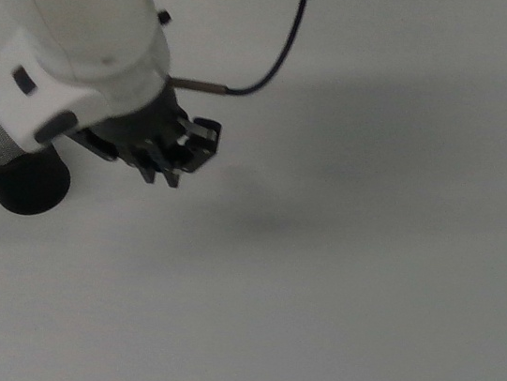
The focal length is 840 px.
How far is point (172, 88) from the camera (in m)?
0.641
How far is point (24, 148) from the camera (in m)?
0.568
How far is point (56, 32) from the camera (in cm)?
49.3
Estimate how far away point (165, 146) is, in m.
0.698
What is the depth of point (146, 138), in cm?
64.2
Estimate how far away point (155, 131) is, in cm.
64.1
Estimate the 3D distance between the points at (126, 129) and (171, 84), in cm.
5.1
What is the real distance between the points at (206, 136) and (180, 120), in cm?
2.5
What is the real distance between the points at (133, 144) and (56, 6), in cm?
17.8
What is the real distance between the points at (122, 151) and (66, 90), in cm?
14.7
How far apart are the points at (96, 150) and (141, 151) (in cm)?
3.8
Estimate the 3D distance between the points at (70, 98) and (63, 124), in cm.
2.3
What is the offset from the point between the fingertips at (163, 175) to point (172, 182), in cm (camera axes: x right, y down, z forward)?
1.2, 0.8, -1.5
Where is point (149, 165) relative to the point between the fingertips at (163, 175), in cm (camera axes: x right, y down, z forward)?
-0.7, -0.7, -2.2
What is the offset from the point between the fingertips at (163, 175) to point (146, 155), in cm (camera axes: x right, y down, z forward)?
-0.7, -1.4, -3.2
